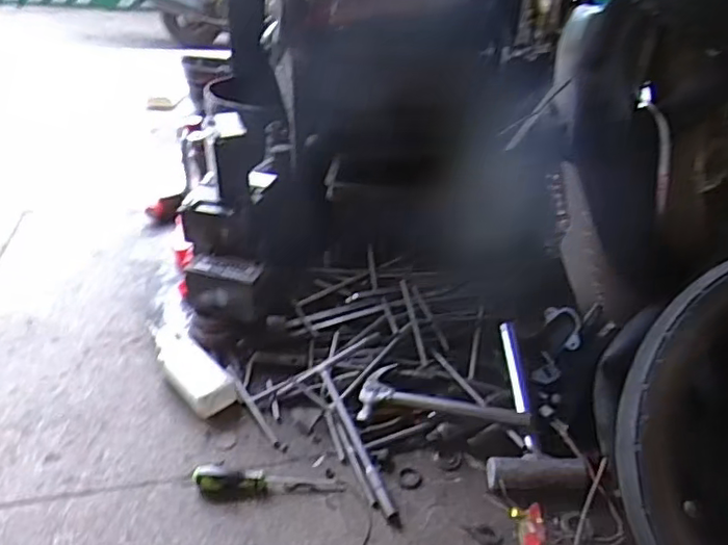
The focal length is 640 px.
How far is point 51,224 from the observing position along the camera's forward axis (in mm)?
1724

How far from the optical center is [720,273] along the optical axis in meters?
0.858

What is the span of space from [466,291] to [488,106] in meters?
0.394

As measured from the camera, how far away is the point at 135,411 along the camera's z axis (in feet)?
3.750

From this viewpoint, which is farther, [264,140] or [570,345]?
[264,140]

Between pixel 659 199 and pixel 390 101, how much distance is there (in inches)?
23.80

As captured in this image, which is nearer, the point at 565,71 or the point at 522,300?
the point at 565,71

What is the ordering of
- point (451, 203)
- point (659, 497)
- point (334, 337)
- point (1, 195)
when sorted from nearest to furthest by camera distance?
point (659, 497) < point (334, 337) < point (451, 203) < point (1, 195)

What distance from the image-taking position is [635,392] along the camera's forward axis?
32.13 inches

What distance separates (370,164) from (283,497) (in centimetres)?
71.1

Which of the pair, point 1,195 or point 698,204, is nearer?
point 698,204

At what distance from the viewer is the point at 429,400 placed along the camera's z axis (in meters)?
1.140

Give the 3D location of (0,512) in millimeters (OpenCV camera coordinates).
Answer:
(-548, 361, 963)

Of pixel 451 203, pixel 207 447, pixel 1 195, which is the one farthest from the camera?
pixel 1 195

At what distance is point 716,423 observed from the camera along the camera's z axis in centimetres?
84.9

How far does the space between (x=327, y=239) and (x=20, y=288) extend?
709 millimetres

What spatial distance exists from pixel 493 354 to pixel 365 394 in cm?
29.3

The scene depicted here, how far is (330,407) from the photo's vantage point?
1.128m

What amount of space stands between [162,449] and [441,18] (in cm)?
94.7

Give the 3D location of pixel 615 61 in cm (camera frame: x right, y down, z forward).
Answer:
(37.9, -31.8, 96.4)

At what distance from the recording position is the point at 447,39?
126.8 centimetres

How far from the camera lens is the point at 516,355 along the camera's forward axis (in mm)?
1188

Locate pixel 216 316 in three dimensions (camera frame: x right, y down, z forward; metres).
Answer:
(-0.300, 0.090, 1.300)
